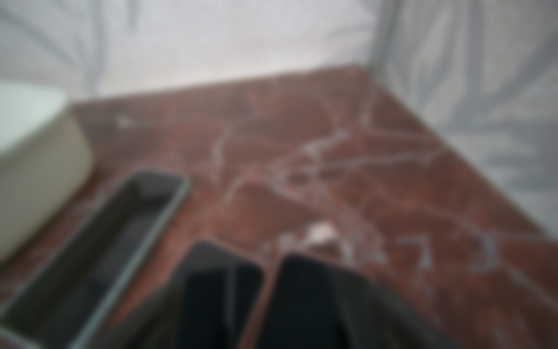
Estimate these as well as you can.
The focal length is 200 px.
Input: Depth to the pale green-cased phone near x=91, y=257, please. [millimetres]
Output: approximately 167 mm
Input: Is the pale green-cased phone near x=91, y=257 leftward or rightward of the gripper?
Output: left
